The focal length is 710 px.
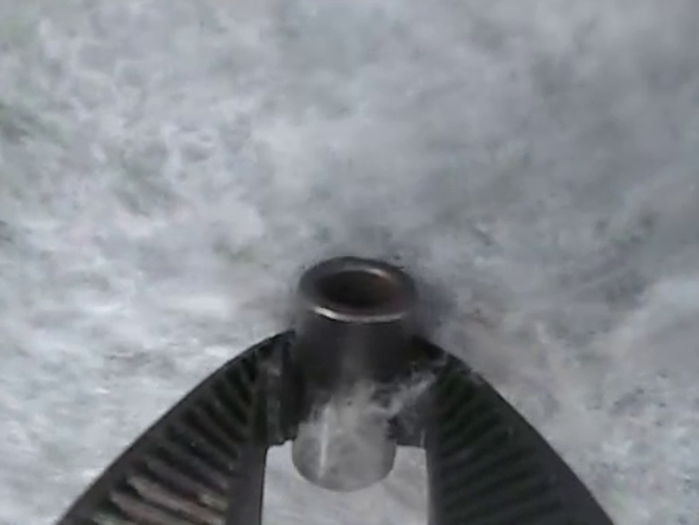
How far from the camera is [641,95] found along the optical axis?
96mm

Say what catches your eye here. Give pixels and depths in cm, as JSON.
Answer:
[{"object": "dark sleeve", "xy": [354, 307], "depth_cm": 10.2}]

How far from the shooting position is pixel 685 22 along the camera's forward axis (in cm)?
9.1

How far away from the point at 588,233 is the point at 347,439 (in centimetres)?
4.9

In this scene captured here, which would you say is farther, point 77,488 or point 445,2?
point 77,488

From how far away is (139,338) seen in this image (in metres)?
0.12

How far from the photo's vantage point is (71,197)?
0.11 meters

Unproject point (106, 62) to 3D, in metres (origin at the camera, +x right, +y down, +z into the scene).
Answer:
(-0.034, -0.028, 0.103)

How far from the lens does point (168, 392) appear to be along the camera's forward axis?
13.0 cm

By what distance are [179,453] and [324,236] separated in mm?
38

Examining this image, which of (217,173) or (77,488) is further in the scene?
(77,488)

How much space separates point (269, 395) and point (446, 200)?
0.04 m

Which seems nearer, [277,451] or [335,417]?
[335,417]

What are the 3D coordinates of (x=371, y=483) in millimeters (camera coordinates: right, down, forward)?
(4, 36, 117)

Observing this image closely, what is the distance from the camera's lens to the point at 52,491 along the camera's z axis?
145mm

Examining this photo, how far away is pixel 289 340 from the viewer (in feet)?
0.39

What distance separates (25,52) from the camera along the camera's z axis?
0.10 metres

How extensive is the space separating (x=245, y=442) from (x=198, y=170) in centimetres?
4.1
